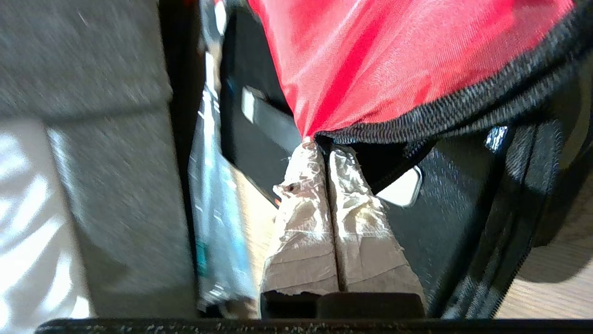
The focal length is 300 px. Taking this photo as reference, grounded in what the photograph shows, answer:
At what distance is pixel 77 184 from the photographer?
0.570 metres

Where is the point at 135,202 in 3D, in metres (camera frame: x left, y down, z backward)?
(0.348, 0.071, -0.639)

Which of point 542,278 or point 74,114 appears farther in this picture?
point 74,114

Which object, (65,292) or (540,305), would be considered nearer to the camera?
(540,305)

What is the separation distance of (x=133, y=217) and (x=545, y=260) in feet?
2.258

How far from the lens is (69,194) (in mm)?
565

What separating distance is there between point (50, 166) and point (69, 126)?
3.14 inches

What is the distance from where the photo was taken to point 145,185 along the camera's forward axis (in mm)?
648

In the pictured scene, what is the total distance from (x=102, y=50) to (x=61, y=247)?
38.2 centimetres

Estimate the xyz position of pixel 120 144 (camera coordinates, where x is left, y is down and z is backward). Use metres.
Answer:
(0.360, -0.052, -0.606)

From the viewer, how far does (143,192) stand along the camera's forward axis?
2.128 ft

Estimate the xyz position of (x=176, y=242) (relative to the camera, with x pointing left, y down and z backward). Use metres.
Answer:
(0.288, 0.175, -0.711)

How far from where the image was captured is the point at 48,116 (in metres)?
0.528

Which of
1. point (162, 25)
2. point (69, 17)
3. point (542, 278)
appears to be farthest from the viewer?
point (162, 25)

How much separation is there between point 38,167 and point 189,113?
0.300 metres

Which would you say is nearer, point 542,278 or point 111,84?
point 542,278

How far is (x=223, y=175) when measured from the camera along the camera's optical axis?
2.248 ft

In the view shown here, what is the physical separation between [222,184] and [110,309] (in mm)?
358

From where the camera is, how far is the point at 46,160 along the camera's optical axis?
21.10 inches

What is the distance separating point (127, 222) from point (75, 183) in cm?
12.7

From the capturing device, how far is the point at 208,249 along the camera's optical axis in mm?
730

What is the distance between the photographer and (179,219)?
0.709m

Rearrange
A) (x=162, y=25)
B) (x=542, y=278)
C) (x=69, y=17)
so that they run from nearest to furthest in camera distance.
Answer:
(x=542, y=278)
(x=69, y=17)
(x=162, y=25)
